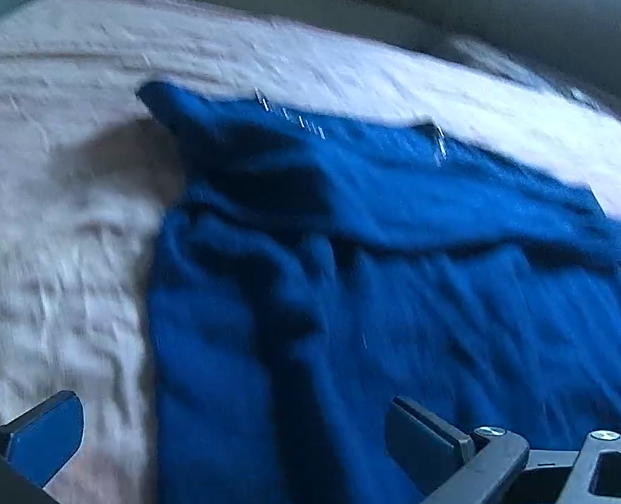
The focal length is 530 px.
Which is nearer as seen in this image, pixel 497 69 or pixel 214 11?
pixel 214 11

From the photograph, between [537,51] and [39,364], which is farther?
[537,51]

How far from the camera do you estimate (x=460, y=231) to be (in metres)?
0.35

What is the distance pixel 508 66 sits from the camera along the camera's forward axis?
1247mm

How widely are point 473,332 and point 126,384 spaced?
0.579 feet

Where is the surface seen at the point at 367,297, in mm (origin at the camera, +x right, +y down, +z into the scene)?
(30, 23, 271)

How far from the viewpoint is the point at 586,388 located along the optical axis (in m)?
0.25

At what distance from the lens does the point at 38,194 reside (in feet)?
0.93

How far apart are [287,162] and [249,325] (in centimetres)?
12.0

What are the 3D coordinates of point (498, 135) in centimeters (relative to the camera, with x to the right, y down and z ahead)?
(24.1, -14.8, 62.9)

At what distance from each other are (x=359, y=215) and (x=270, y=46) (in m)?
0.45

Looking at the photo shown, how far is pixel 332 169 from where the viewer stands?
0.32 metres

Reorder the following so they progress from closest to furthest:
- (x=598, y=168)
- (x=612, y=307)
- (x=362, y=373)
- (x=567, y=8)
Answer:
(x=362, y=373)
(x=612, y=307)
(x=598, y=168)
(x=567, y=8)

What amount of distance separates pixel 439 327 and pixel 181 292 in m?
0.13

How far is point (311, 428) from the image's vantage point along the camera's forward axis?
0.20 metres

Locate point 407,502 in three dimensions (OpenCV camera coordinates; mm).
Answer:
(39, 94, 181)

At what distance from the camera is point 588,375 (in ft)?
0.86

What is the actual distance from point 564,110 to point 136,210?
0.90 m

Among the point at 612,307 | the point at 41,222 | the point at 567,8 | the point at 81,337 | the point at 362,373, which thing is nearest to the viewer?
the point at 81,337

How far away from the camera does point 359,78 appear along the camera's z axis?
657 mm

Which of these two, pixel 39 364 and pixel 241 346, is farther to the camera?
pixel 241 346

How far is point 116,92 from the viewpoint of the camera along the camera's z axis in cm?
42.9

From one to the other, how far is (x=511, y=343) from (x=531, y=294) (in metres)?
0.07
